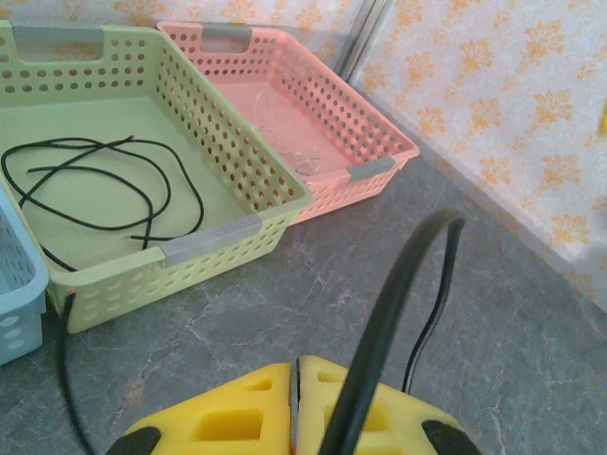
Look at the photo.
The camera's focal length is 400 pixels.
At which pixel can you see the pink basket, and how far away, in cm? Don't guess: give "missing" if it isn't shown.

(381, 167), 42 cm

